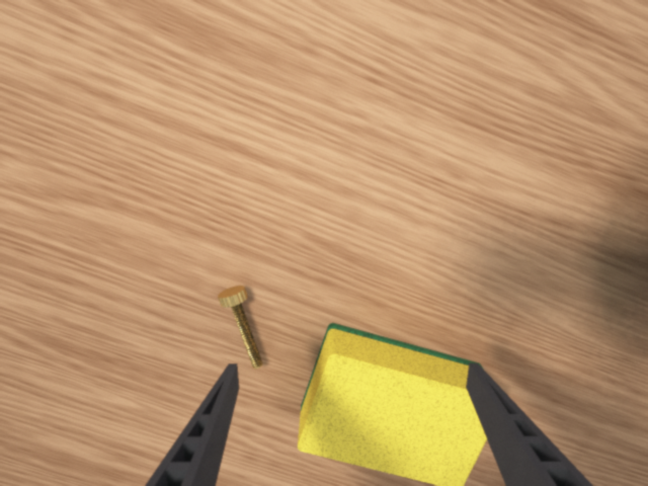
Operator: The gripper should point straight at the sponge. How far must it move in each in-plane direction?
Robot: 2.2 cm to the right / 4.8 cm down
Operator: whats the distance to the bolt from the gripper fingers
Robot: about 8.3 cm
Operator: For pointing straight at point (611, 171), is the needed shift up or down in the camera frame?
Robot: up
